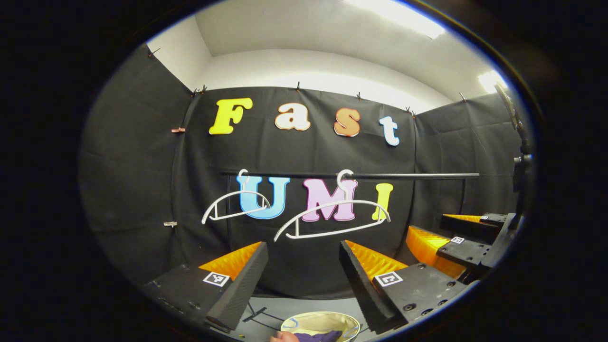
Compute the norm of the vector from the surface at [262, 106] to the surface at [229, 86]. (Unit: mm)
464 mm

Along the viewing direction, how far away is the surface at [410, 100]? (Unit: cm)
105.9 cm

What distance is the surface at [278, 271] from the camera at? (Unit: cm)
85.9 cm

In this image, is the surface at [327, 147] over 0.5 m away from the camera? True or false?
true

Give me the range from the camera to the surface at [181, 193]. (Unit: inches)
31.4 in

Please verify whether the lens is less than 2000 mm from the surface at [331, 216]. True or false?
true

